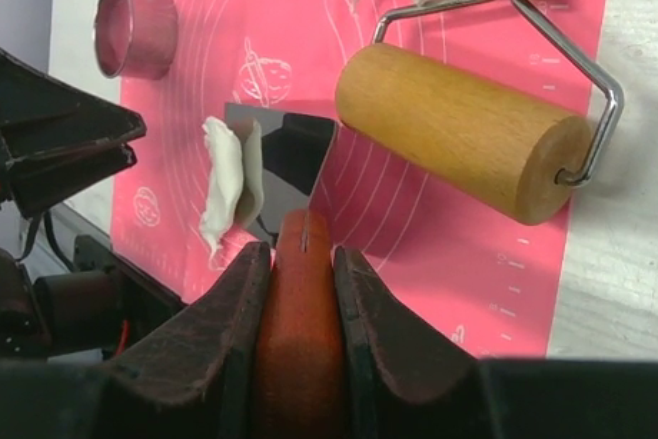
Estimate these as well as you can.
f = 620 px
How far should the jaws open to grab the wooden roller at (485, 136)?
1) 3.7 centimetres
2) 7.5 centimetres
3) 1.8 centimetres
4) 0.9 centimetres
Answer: 1)
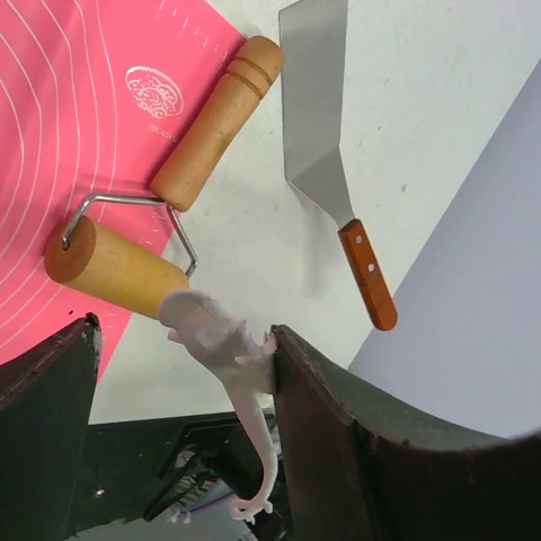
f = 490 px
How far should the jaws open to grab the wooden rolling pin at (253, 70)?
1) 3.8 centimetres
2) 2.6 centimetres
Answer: 2)
